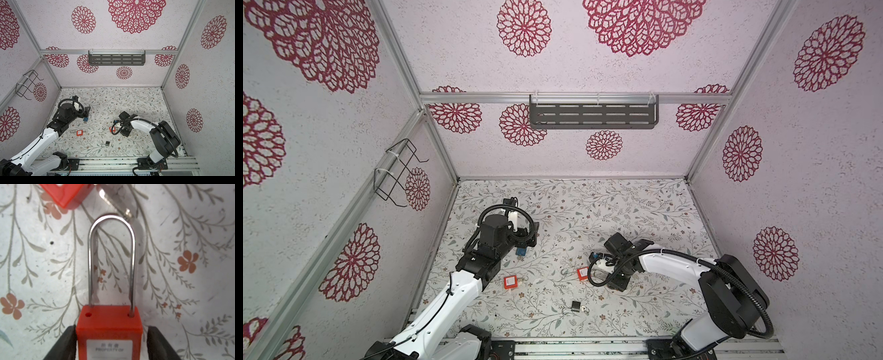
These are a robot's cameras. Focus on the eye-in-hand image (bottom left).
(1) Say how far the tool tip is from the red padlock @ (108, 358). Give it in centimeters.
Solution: It's 1.8 centimeters.
